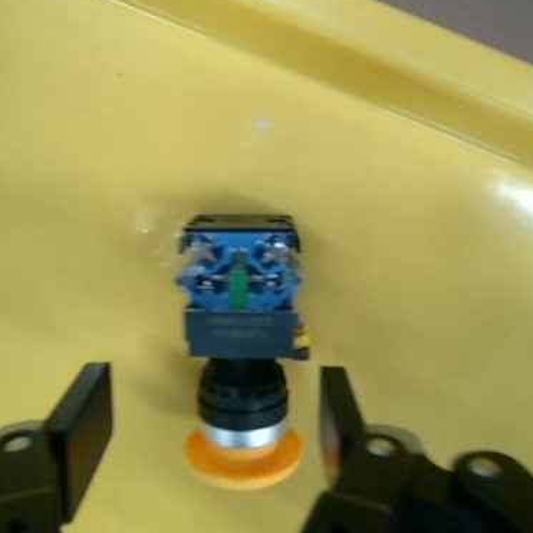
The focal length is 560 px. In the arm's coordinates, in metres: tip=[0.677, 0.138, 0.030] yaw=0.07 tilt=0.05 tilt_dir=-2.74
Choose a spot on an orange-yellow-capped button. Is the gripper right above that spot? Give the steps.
Orange-yellow-capped button: at (240, 331)
Spot straight below the gripper: (220, 381)
Error right in the picture: about 0.006 m
Error up in the picture: about 0.018 m
Picture right, in the arm's axes = (cos(yaw), sin(yaw)) = (cos(0.07), sin(0.07)) = (0.998, 0.070)
Picture up, in the arm's axes = (-sin(yaw), cos(yaw)) = (-0.070, 0.998)
Move = error right * picture right + error up * picture up = 0.006 * (0.998, 0.070) + 0.018 * (-0.070, 0.998) = (0.005, 0.018) m
Goal = tip + move = (0.677, 0.138) + (0.005, 0.018) = (0.682, 0.156) m
Length of the move = sqrt(0.005^2 + 0.018^2) = 0.019 m
Lined up (within 0.02 m)? 0.019 < 0.02, so yes
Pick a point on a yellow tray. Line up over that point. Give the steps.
Yellow tray: at (6, 102)
Spot straight below the gripper: (220, 381)
Error right in the picture: about -0.073 m
Error up in the picture: about 0.086 m
Picture right, in the arm's axes = (cos(yaw), sin(yaw)) = (cos(0.07), sin(0.07)) = (0.998, 0.070)
Picture up, in the arm's axes = (-sin(yaw), cos(yaw)) = (-0.070, 0.998)
Move = error right * picture right + error up * picture up = -0.073 * (0.998, 0.070) + 0.086 * (-0.070, 0.998) = (-0.079, 0.081) m
Goal = tip + move = (0.677, 0.138) + (-0.079, 0.081) = (0.598, 0.219) m
Length of the move = sqrt((-0.079)^2 + 0.081^2) = 0.113 m
Lined up to begin with (within 0.02 m)? 0.113 >= 0.02, so no
